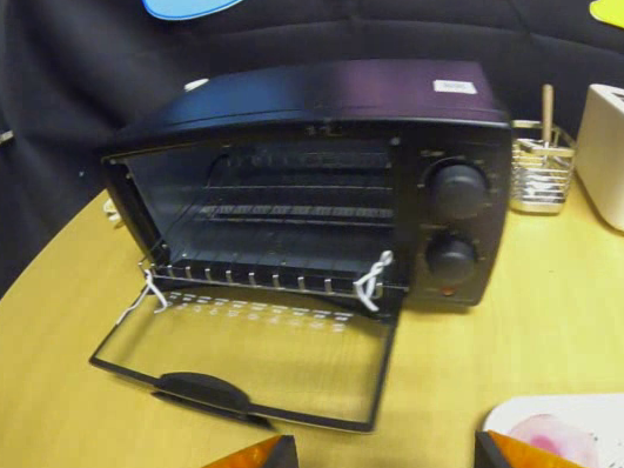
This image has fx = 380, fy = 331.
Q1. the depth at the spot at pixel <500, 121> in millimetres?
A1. 198mm

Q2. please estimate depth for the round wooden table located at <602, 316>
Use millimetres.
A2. 266mm

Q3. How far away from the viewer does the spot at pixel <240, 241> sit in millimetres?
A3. 421mm

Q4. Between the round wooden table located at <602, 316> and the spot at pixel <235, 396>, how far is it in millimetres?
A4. 320mm

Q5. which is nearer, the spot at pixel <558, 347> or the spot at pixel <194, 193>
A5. the spot at pixel <558, 347>

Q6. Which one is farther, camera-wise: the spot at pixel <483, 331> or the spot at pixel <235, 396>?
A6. the spot at pixel <483, 331>

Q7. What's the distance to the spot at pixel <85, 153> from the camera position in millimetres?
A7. 822mm

